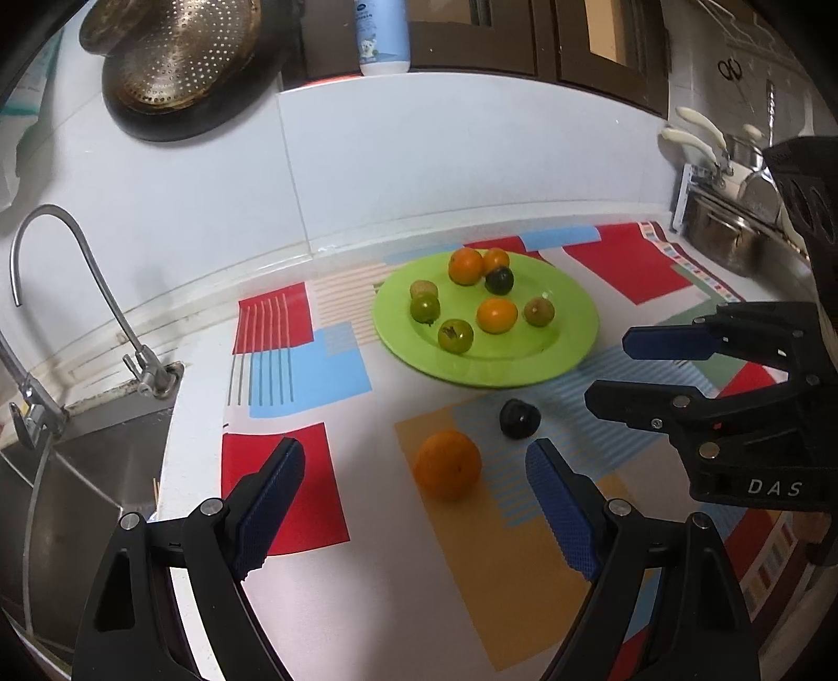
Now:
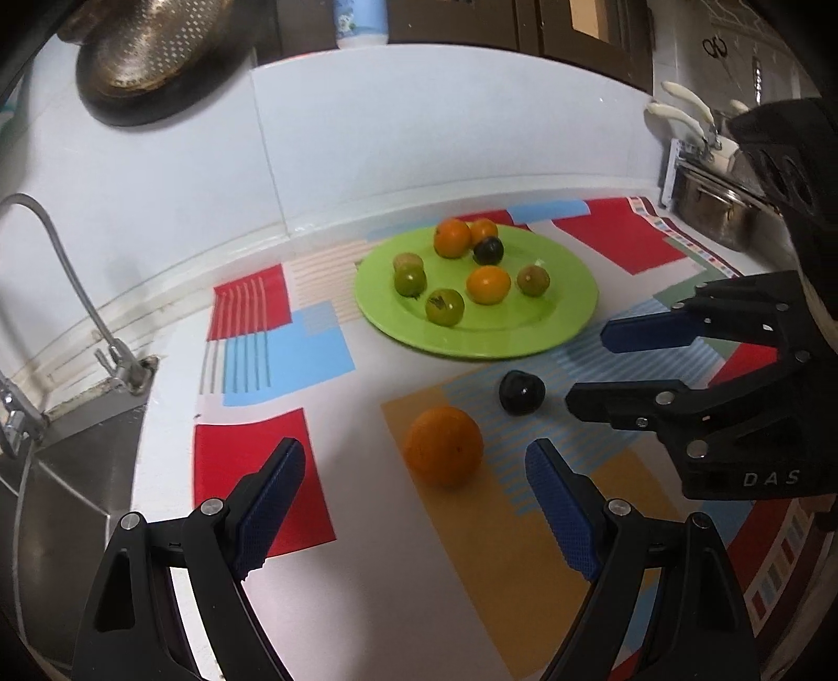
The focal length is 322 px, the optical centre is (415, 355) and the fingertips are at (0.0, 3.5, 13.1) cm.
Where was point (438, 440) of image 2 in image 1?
[443, 460]
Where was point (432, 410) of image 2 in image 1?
[439, 434]
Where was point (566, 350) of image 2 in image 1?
[565, 380]
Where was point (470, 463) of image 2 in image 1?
[469, 481]
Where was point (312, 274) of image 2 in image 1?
[334, 294]
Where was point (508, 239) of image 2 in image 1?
[518, 269]
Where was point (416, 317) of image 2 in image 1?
[428, 344]
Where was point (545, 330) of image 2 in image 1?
[546, 361]
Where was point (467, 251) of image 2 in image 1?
[480, 278]
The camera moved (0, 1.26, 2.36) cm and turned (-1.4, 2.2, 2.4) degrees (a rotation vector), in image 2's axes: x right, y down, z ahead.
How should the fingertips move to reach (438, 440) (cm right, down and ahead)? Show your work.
Match in image 1: (443, 460)
Lens distortion: too large to triangulate
Estimated depth ≈ 14.4 cm
Right of the camera = (x - centre x) × depth / focal length = (438 - 415) × 14.4 / 322 = 1.0 cm
Down from the camera = (y - centre y) × depth / focal length = (440 - 355) × 14.4 / 322 = 3.8 cm
From the fingertips = (right, down, depth) - fingertips = (1.0, 3.8, 14.4) - (0.0, 3.5, 13.1) = (1.0, 0.3, 1.3) cm
Is that point where the fingertips would close? maybe
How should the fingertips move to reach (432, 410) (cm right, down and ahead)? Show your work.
Match in image 1: (439, 434)
Lens distortion: small
With the camera's turn undone = (439, 434) rotated by (1.4, -2.2, -2.4) degrees = (430, 425)
Shift in y = 425 - 410 = 15 px
Pixels from centre = 425 - 355 = 70 px
Depth = (focal length × move down - pixels from centre × move ahead) / shift = (322 × 1.26 - 70 × 2.36) / 15 = (405.72 - 165.2) / 15 = 240.52 / 15 = 16.0 cm
Right of the camera = (x - centre x) × depth / focal length = (432 - 415) × 16.0 / 322 = 0.8 cm
Down from the camera = (y - centre y) × depth / focal length = (410 - 355) × 16.0 / 322 = 2.7 cm
From the fingertips = (right, down, depth) - fingertips = (0.8, 2.7, 16.0) - (0.0, 3.5, 13.1) = (0.8, -0.8, 2.9) cm
Is that point where the fingertips would close? no
